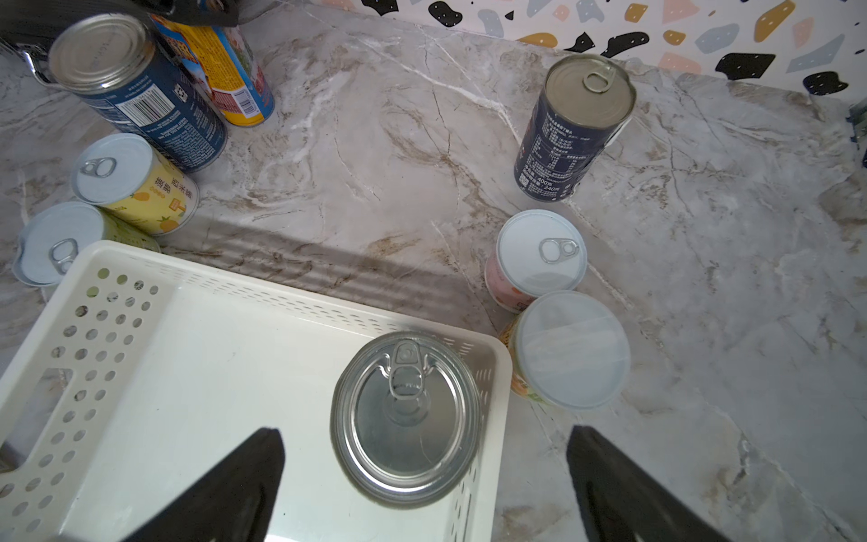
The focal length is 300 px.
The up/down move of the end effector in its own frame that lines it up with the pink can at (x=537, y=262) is 21 mm down.
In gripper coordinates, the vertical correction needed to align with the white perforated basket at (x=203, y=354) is 108 mm down.
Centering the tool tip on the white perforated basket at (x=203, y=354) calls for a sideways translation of 214 mm to the left.
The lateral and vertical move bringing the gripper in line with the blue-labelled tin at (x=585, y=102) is 126 mm to the right and 90 mm up.
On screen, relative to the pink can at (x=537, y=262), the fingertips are lower.
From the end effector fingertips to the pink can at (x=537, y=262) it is 191 mm.
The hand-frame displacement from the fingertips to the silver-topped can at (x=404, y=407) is 14 mm to the left, 56 mm down and 61 mm forward.
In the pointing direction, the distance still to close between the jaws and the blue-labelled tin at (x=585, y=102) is 216 mm.
